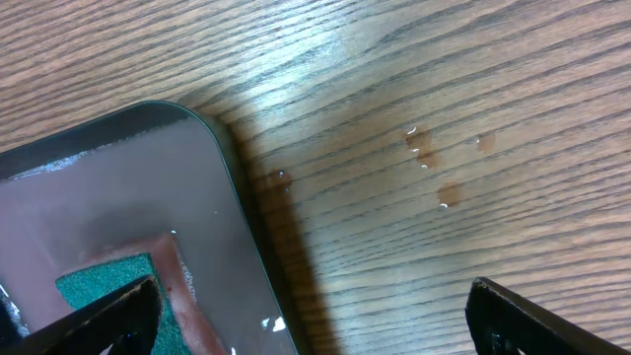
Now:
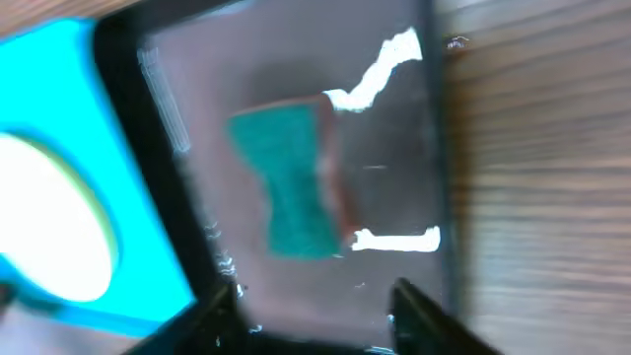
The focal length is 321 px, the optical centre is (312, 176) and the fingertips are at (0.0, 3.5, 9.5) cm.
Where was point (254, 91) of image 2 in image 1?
[94, 237]
